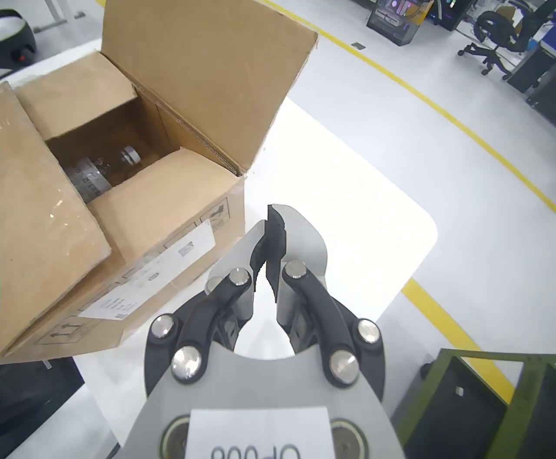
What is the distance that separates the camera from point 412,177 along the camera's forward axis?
1.26 meters

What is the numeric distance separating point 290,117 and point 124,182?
384 millimetres

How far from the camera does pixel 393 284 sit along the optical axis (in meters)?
0.34

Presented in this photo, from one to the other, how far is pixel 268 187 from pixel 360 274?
22.5 cm

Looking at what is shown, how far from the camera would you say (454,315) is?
0.94 meters

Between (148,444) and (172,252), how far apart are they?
171 mm

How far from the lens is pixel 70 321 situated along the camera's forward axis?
15.7cm

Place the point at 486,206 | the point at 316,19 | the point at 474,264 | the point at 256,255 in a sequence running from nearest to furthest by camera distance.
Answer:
the point at 256,255 → the point at 474,264 → the point at 486,206 → the point at 316,19

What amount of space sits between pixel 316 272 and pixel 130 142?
0.40m

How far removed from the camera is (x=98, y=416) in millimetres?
447

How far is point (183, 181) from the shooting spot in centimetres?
21.6

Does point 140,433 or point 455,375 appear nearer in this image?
point 140,433

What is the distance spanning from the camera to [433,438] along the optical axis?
62.9 centimetres

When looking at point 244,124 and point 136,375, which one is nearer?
point 244,124

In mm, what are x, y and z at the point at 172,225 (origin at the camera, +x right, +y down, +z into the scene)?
(-84, 1, 182)

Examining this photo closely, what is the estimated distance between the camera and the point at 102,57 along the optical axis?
10.55 inches

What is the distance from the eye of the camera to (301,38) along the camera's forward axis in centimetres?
14.2

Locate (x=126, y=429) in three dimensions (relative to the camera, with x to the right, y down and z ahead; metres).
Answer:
(-0.173, 0.251, 0.236)

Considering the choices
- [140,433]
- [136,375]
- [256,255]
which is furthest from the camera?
[136,375]

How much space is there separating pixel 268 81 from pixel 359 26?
292.2 centimetres

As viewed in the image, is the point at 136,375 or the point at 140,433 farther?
the point at 136,375

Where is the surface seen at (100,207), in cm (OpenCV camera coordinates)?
(-17.2, -1.7, 20.9)

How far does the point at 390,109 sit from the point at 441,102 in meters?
0.60
